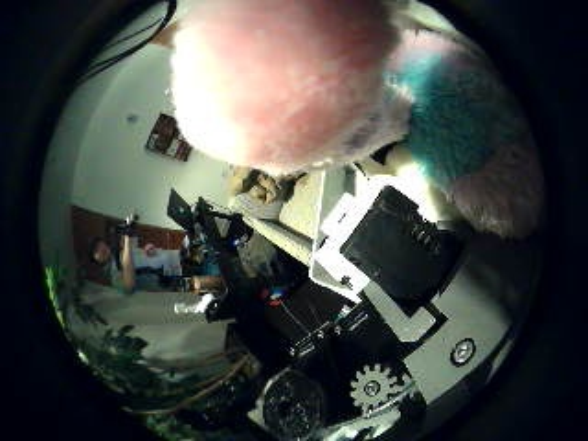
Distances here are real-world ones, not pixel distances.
(1) How distant is the spot at pixel (359, 175) from the spot at pixel (169, 166)?
Solution: 230.8 centimeters.
(2) What distance separates the spot at pixel (206, 175) from the spot at pixel (296, 197)?
Solution: 174.2 centimeters.
(3) Camera-to-spot at pixel (206, 175) range?
Solution: 194.1 centimeters.
(4) The spot at pixel (226, 269) and the spot at pixel (296, 197): which one is nearer to the camera?
Solution: The spot at pixel (226, 269).
(5) What's the camera's distance to the spot at pixel (359, 175)?
Solution: 41.1 centimeters.
(6) What is the distance between the spot at pixel (269, 192) and the spot at pixel (226, 269), measured point to point?
Solution: 54.6 centimeters.
(7) Please identify which of the spot at pixel (269, 192) and the spot at pixel (169, 166) is nearest the camera.
Solution: The spot at pixel (269, 192).
(8) Depth to the spot at pixel (271, 228), please.
Solution: 90.6 centimeters.
